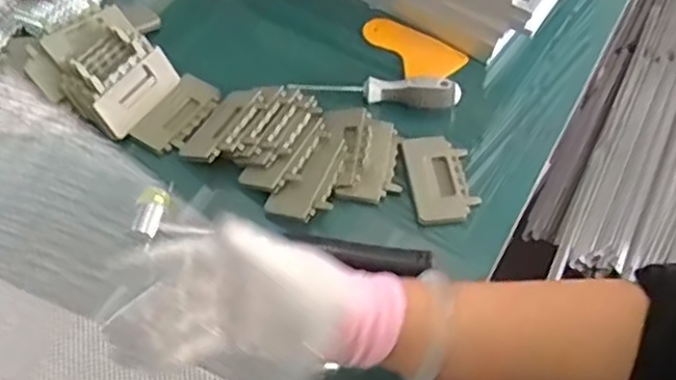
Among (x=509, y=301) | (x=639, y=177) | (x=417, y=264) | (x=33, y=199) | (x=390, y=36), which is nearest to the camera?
(x=33, y=199)

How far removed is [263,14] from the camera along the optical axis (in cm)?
87.2

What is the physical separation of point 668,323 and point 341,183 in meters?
0.273

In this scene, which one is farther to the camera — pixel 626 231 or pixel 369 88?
pixel 626 231

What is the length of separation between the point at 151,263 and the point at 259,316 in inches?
3.09

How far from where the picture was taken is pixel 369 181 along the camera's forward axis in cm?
59.2

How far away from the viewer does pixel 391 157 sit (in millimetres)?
619

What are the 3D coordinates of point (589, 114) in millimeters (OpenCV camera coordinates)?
(332, -100, 929)

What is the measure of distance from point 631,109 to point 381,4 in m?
0.393

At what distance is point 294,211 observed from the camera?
0.573 m

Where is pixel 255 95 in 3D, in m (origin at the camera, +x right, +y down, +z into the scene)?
(-0.074, -0.085, 0.625)

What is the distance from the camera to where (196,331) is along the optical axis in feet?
1.420

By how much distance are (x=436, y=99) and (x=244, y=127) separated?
17.9 cm

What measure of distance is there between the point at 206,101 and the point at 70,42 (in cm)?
12.8

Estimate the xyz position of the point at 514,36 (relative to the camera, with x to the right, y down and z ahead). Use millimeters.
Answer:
(164, -143, 653)

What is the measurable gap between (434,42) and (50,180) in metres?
0.471

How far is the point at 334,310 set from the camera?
0.415 metres

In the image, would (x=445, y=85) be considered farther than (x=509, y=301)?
Yes

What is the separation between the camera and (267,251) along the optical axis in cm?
40.3

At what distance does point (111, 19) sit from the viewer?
661 millimetres

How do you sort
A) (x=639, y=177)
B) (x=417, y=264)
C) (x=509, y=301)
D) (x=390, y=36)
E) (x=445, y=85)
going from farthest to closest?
(x=639, y=177) → (x=390, y=36) → (x=445, y=85) → (x=417, y=264) → (x=509, y=301)

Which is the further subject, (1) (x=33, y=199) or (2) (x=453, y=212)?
(2) (x=453, y=212)

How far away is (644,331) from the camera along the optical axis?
1.402 ft
